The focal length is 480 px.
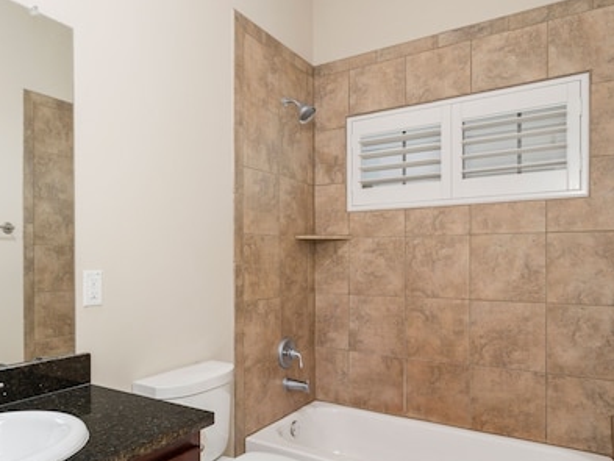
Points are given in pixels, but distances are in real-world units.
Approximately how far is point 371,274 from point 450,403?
77 centimetres

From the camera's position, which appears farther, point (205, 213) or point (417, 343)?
point (417, 343)

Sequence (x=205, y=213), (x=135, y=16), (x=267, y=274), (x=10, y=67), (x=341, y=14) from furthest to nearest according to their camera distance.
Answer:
(x=341, y=14) → (x=267, y=274) → (x=205, y=213) → (x=135, y=16) → (x=10, y=67)

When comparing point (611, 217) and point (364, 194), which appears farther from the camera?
point (364, 194)

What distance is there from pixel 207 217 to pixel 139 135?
1.55ft

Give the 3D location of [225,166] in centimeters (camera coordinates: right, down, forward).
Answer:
(-38, -29, 216)

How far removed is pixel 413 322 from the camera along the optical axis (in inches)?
101

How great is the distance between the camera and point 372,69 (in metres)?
2.74

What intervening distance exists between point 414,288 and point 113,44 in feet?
5.97

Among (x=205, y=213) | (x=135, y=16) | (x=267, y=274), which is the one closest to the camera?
(x=135, y=16)

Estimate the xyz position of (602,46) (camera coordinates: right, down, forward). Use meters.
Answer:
(1.26, -0.79, 2.25)

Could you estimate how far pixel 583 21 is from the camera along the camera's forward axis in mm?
2281

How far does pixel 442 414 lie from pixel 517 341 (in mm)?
530

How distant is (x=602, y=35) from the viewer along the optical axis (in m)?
2.25

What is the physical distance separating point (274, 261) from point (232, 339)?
0.49m

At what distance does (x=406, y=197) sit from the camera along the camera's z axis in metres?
2.62

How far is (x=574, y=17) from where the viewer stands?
230 cm

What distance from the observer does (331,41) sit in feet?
9.46

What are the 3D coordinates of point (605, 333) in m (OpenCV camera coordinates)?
(1.28, 0.45, 2.18)

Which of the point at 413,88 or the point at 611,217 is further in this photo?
the point at 413,88

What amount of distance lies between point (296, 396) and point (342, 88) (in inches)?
69.7

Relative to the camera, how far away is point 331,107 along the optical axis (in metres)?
2.86

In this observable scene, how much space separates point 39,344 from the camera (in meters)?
1.33
